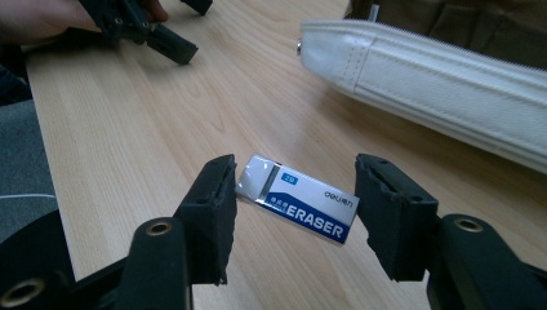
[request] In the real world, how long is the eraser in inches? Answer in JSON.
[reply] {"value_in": 1.7}
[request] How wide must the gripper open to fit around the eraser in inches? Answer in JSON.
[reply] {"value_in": 0.7}
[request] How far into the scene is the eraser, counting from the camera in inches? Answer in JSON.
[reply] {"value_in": 3.8}
